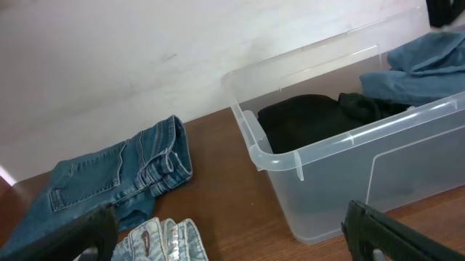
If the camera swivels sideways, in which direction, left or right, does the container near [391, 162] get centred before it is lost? right
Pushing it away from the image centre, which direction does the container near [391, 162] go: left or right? right
